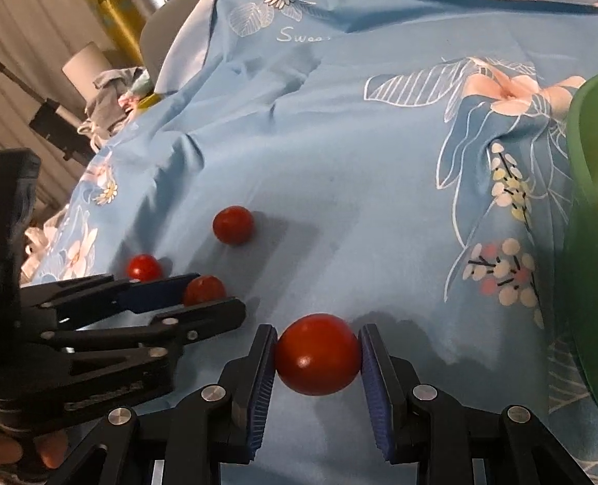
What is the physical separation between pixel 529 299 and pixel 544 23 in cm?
41.7

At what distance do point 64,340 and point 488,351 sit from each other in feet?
0.552

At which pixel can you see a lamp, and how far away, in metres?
(84, 62), 0.815 metres

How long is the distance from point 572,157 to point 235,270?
19.3 cm

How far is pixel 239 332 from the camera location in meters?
0.178

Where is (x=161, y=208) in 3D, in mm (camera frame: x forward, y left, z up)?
(276, 128, 32)

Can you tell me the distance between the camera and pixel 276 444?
0.126 metres

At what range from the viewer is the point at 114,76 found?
62.1 cm

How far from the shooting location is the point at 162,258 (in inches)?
9.90

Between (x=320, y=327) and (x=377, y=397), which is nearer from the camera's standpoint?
(x=377, y=397)

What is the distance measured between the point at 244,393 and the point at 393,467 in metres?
0.071

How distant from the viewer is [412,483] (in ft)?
0.295

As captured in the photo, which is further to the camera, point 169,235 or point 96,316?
point 169,235

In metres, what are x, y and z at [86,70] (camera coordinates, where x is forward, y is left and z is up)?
(0.835, 0.773, 0.621)

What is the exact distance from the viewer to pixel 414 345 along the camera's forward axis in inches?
5.15

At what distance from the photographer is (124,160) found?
15.53 inches

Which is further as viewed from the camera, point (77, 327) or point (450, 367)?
point (77, 327)

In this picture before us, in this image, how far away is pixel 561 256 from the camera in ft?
0.369
